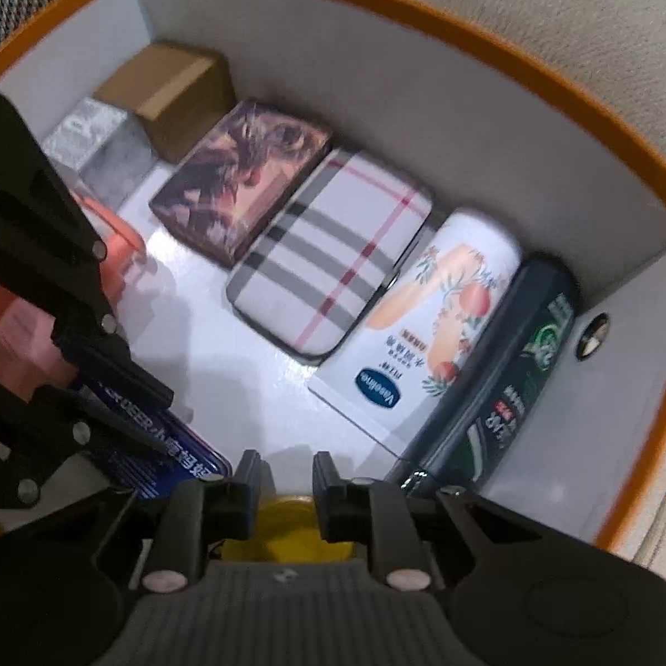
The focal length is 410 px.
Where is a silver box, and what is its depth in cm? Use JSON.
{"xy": [101, 145], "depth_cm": 18.5}
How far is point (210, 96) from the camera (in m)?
0.204
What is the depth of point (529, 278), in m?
0.167
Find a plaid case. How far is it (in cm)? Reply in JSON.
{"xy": [334, 250], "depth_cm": 18.6}
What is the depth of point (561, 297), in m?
0.160
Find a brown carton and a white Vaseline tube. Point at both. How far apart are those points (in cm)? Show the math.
Brown carton: pixel (178, 100), depth: about 18.9 cm
White Vaseline tube: pixel (434, 322), depth: about 17.6 cm
Difference across the image: about 17.9 cm
Depth difference = 18.9 - 17.6 = 1.3 cm
Total distance = sqrt(difference across the image^2 + depth difference^2) = sqrt(17.9^2 + 1.3^2) = 17.9 cm
